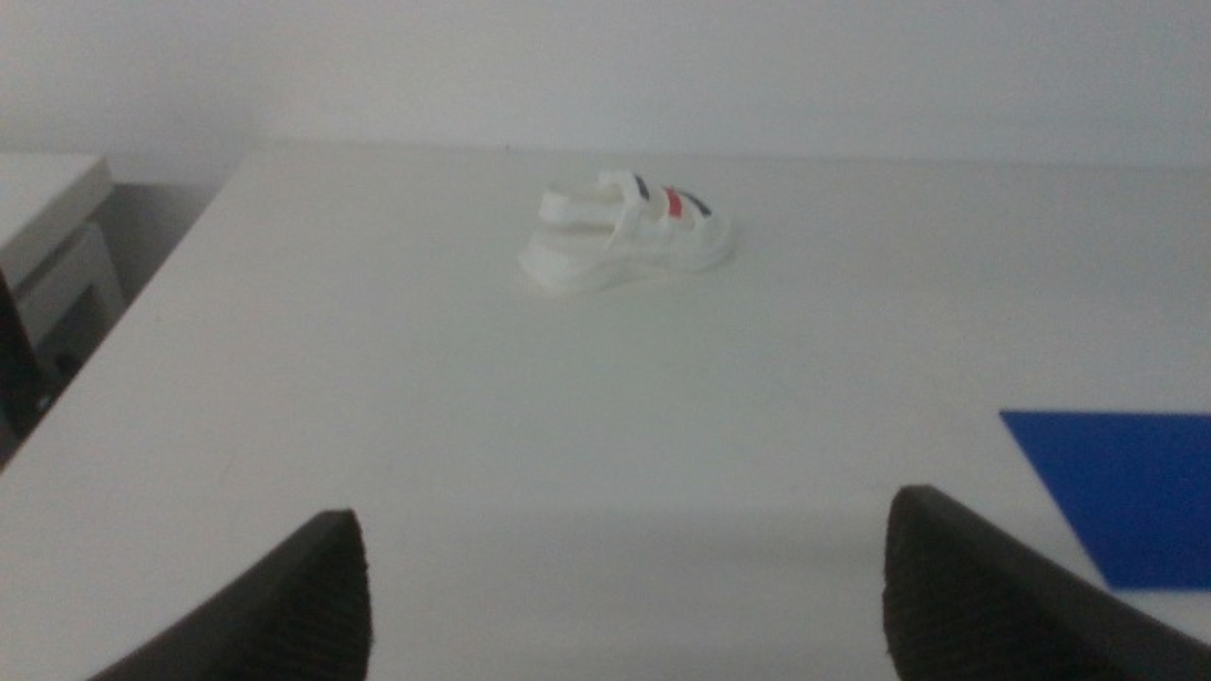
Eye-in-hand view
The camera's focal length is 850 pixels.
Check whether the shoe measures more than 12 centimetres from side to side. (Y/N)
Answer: N
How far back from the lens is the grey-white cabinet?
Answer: 53.6 centimetres
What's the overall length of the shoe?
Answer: 10.5 centimetres
